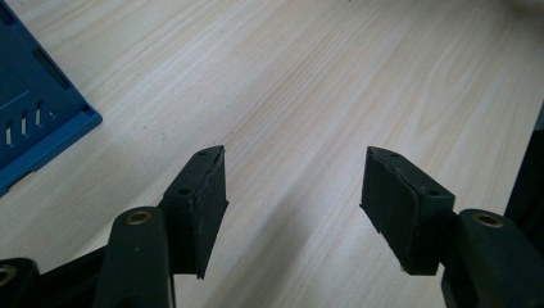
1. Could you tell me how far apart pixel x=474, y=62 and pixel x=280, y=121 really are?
It's about 0.158 metres.
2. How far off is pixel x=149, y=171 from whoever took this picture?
It's about 0.137 metres away.
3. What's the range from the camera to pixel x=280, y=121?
About 0.158 metres.
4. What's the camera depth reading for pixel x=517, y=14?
It's 0.231 metres away.
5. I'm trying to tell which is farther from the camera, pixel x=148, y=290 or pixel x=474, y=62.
Pixel x=474, y=62, by depth.
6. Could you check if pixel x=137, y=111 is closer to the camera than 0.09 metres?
no
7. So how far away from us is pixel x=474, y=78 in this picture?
Depth: 0.196 metres.
